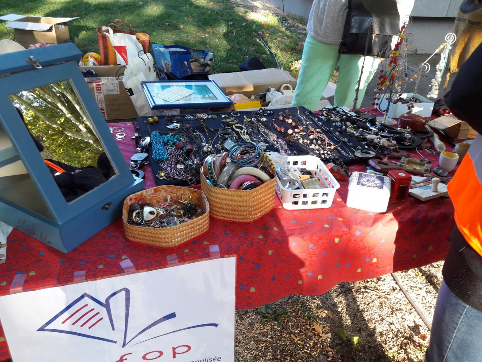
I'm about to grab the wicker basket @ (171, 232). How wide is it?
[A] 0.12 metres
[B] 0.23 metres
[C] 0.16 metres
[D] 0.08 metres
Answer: B
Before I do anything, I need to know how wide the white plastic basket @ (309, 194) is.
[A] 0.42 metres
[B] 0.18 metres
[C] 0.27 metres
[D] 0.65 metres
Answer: B
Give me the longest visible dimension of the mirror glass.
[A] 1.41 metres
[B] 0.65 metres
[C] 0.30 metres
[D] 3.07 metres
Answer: C
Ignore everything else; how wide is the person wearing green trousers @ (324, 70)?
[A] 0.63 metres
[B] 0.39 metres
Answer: B
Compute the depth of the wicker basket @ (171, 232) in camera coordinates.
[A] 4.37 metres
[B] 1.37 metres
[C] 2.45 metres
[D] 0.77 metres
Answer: B
